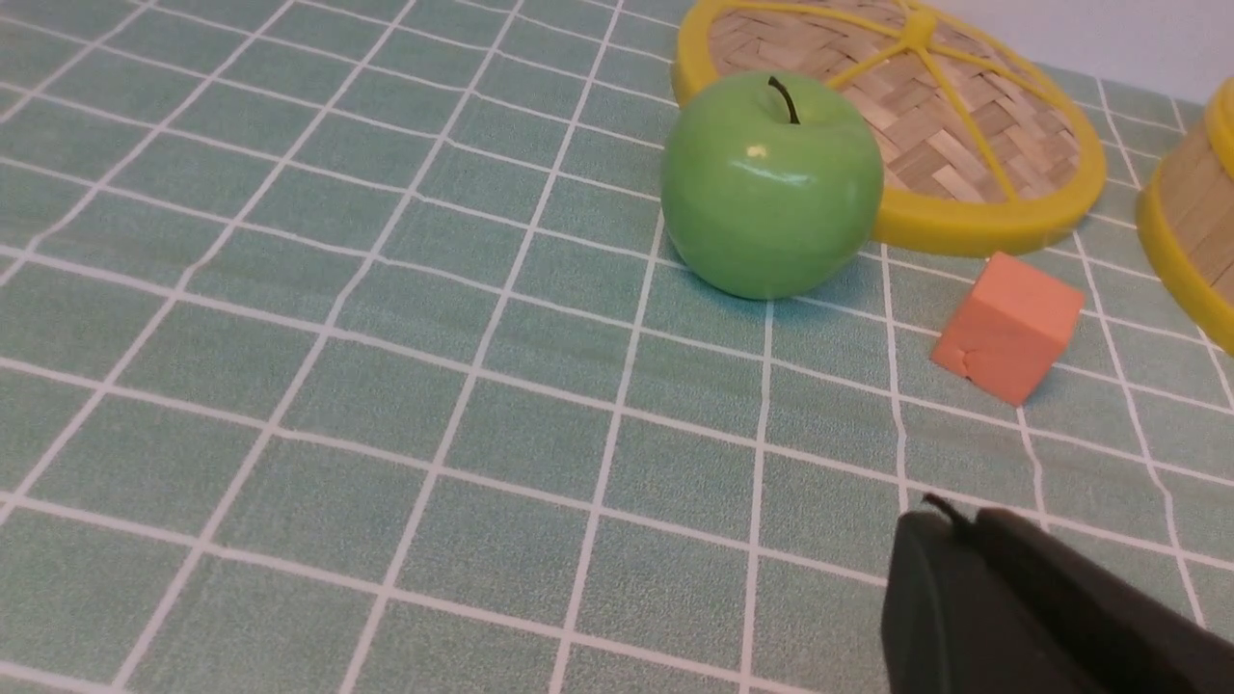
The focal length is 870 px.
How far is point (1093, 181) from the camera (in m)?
0.419
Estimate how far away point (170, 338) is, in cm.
26.6
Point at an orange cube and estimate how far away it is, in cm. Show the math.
Location: (1007, 328)
Edges: (978, 386), (1042, 272)
Size in the image = sqrt((1042 - 978)^2 + (386 - 272)^2) = 131 px
Actual size ≈ 4.7 cm
Distance = focal length * actual size / size in the image = 870 * 4.7 / 131 = 31.2 cm
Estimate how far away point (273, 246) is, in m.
0.301
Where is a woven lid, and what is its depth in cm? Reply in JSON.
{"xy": [964, 125], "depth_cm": 40.3}
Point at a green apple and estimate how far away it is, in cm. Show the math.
Location: (771, 188)
Edges: (772, 71), (772, 300)
Size in the image = 300 - 71 = 229 px
Actual size ≈ 7.9 cm
Distance = focal length * actual size / size in the image = 870 * 7.9 / 229 = 30.0 cm
